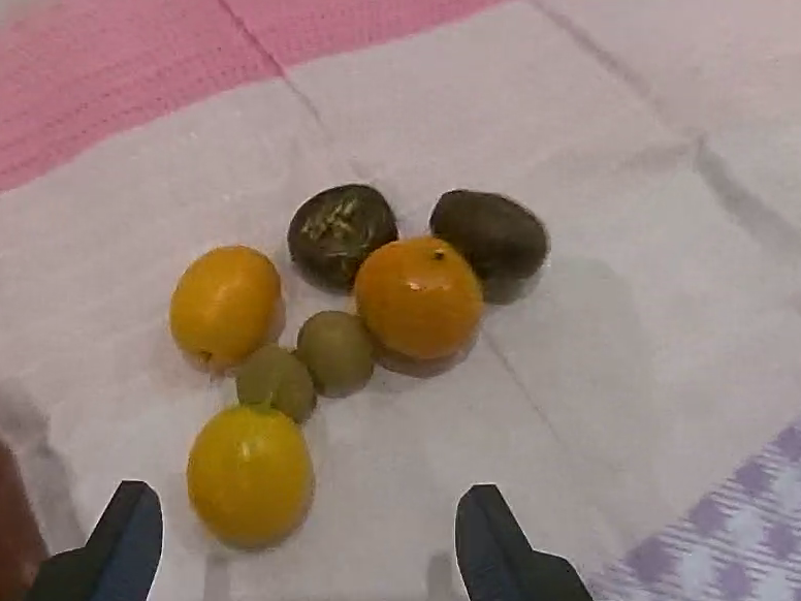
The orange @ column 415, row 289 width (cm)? around 3.7 cm
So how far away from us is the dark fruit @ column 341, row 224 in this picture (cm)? around 21.8 cm
